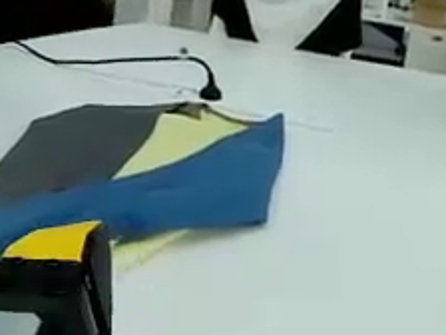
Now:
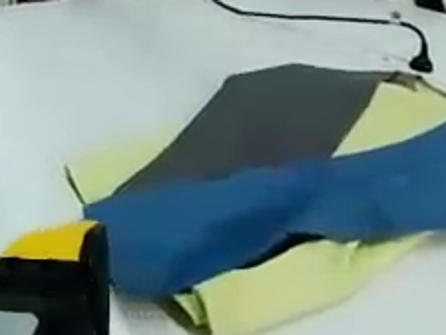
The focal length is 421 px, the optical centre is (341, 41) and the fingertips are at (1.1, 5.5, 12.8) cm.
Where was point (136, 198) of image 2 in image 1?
out of view
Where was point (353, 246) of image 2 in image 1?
[115, 247]
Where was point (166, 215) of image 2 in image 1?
out of view
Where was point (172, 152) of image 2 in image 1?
out of view
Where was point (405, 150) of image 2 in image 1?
[175, 168]
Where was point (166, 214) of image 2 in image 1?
out of view
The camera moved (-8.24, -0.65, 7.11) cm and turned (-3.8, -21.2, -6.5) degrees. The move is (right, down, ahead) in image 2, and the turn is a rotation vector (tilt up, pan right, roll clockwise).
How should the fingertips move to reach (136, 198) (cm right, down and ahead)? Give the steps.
Match in image 1: out of view, so can't triangulate
Estimated depth ≈ 22.1 cm
Right of the camera ≈ -12.4 cm
Down from the camera ≈ 9.5 cm
Offset = (right, down, depth) - fingertips = (-12.4, 9.5, 22.1) - (1.1, 5.5, 12.8) = (-13.5, 4.0, 9.3) cm
Between the fingers? no
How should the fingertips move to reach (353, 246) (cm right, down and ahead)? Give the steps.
Match in image 1: (115, 247)
Lens distortion: too large to triangulate
Estimated depth ≈ 21.9 cm
Right of the camera ≈ 0.7 cm
Down from the camera ≈ 11.6 cm
Offset = (right, down, depth) - fingertips = (0.7, 11.6, 21.9) - (1.1, 5.5, 12.8) = (-0.4, 6.1, 9.1) cm
Between the fingers? no
